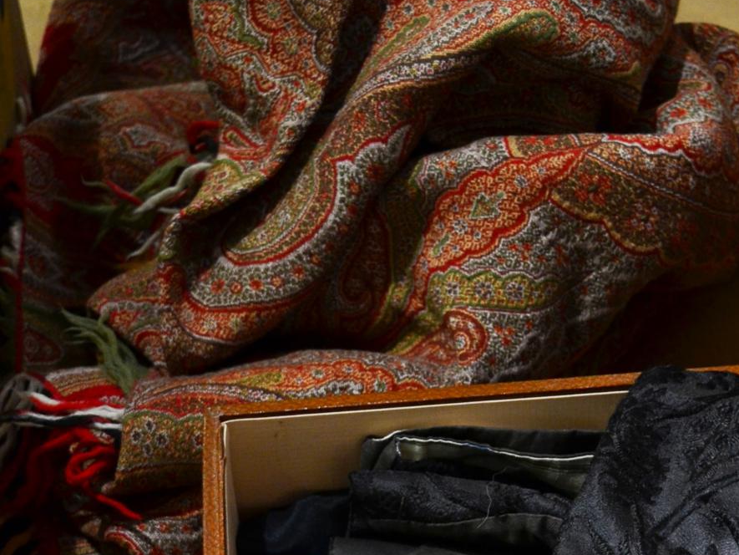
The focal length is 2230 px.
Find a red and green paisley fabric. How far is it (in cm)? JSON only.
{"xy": [369, 134], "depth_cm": 120.9}
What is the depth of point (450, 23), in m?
1.21
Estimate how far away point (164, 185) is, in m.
1.36
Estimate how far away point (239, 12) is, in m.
1.26
